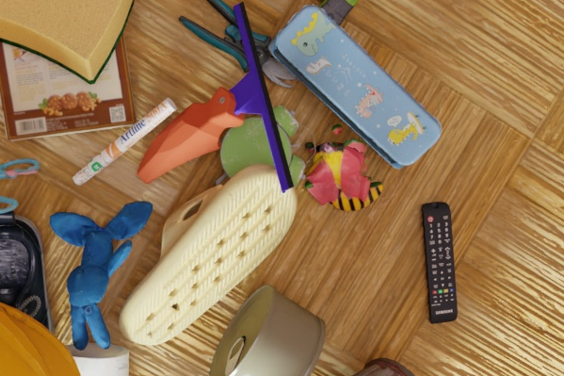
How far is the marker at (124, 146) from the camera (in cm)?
95.1
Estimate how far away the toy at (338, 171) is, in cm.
98.9
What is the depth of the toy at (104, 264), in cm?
95.7
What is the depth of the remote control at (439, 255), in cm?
103.0
